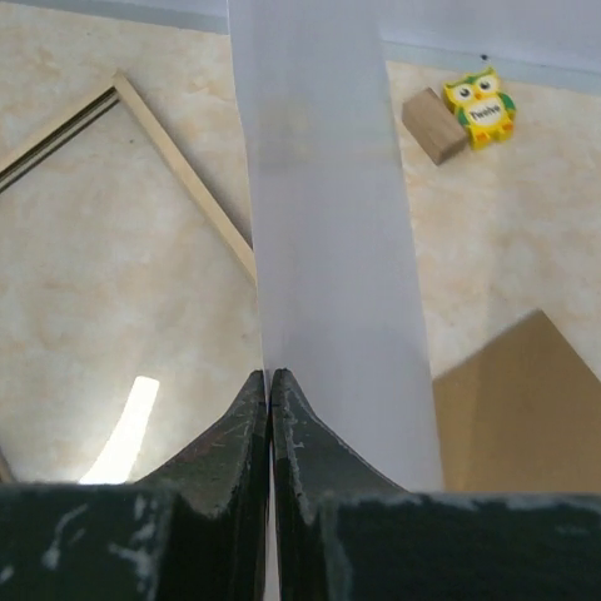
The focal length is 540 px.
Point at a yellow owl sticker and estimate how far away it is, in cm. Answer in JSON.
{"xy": [478, 103], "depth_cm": 49.0}
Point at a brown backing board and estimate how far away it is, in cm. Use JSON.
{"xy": [541, 435], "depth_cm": 44.5}
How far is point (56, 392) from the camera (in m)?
0.528
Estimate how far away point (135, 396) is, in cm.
51.4
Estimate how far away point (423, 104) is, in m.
0.491
